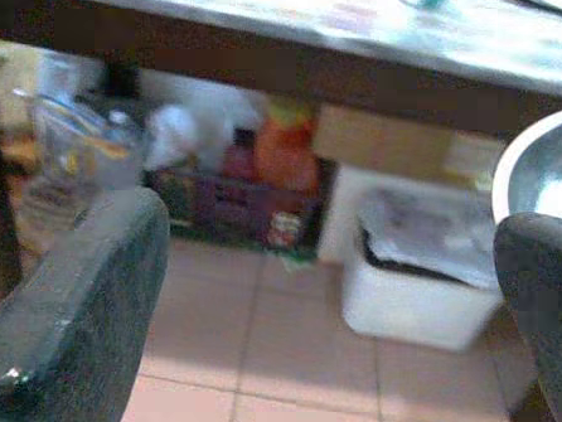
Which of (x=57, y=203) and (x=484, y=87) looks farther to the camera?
(x=57, y=203)

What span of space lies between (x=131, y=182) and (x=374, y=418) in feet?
2.321

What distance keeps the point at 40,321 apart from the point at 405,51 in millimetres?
519

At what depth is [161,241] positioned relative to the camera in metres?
0.099

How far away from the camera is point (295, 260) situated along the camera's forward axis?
1258mm

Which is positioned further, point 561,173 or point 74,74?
point 74,74

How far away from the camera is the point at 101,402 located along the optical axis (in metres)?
0.073

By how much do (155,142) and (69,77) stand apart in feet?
0.730

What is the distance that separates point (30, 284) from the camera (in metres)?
0.068

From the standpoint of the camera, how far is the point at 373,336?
1.109 metres

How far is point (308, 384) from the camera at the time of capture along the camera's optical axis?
3.285ft

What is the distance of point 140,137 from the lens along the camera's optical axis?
3.686 ft

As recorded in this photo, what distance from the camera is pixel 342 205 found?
3.848 feet

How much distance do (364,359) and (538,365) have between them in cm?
102.2

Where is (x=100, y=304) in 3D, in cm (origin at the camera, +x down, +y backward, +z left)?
(1.2, -6.9, 2.4)

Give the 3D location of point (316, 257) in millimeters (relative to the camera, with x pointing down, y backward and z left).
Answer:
(114, -1276, -90)

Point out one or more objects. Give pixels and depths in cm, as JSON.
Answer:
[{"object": "white bin", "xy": [421, 273], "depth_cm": 98.6}]
